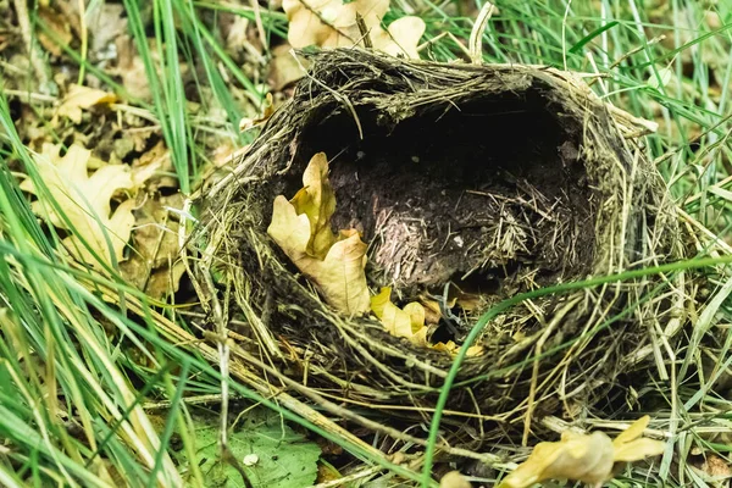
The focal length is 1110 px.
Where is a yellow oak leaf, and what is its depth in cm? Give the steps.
Pixel: (321, 242)
Opposite edges: (303, 176), (354, 314)
Size in pixels = √((354 - 303)² + (314 - 176)²) = 147 px
Actual size ≈ 4.6 cm
Depth = focal length × actual size / size in pixels = 1110 × 4.6 / 147 = 34.7 cm
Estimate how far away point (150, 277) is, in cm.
38.9
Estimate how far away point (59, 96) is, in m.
0.439
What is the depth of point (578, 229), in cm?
36.6
